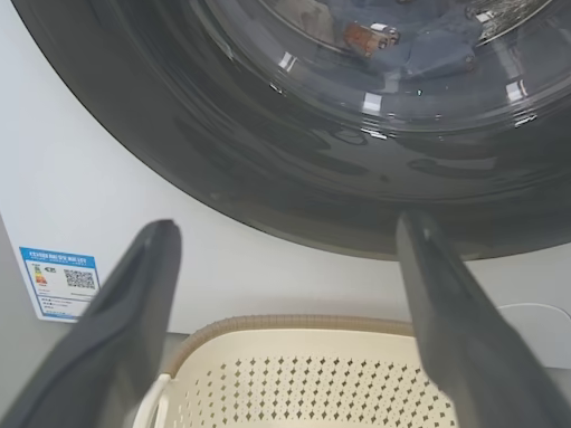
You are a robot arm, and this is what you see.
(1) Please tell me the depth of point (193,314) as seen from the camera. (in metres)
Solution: 0.489
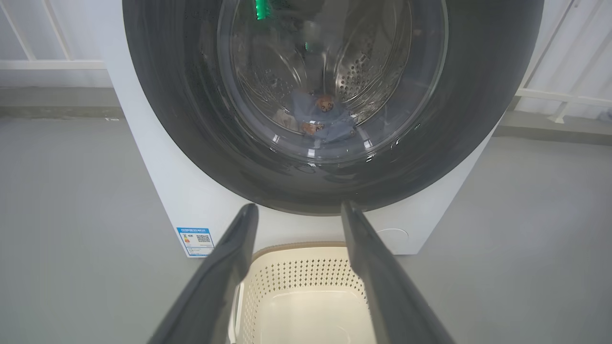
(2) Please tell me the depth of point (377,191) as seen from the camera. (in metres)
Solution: 0.361
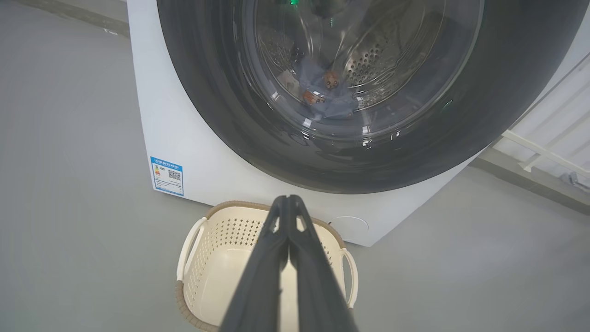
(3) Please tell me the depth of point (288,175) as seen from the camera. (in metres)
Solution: 0.364
